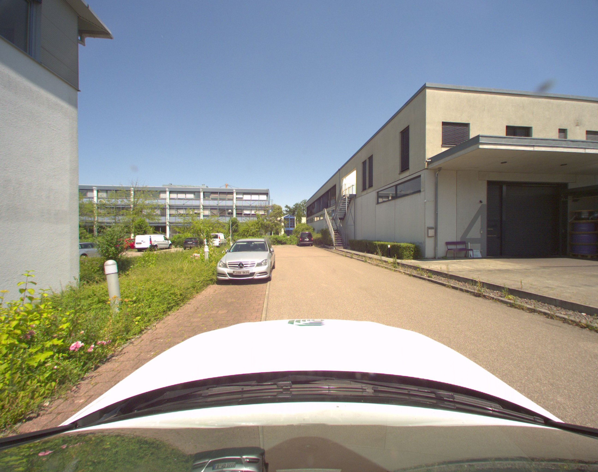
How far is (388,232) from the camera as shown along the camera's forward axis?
1567cm

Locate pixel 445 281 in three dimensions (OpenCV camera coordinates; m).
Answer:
(4.49, 1.46, 7.08)

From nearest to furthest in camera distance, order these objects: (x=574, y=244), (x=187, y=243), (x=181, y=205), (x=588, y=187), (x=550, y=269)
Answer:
(x=550, y=269) < (x=588, y=187) < (x=574, y=244) < (x=187, y=243) < (x=181, y=205)

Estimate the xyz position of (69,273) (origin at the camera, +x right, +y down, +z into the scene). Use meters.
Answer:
(-7.39, 1.21, 7.06)

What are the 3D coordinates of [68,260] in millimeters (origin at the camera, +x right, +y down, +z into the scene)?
(-7390, 790, 7054)

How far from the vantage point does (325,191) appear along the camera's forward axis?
35263 millimetres

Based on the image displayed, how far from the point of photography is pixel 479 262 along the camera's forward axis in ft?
33.3

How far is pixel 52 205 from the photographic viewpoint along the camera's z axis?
6551mm

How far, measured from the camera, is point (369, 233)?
1884 cm

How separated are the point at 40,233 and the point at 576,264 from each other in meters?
19.3

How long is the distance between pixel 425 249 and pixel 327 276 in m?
6.70

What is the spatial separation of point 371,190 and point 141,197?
1324 inches

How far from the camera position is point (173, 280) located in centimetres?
545

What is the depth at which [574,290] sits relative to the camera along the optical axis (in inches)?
207

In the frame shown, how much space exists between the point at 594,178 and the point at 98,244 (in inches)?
1112

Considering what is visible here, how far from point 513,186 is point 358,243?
32.3 feet

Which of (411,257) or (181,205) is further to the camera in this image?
(181,205)

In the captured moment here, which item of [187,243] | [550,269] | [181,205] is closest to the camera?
[550,269]

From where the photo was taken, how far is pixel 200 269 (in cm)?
757

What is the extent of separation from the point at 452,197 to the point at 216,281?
40.5ft

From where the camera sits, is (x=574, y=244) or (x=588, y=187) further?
(x=574, y=244)

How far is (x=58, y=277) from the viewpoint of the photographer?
6724mm

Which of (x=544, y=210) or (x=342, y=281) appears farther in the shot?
(x=544, y=210)
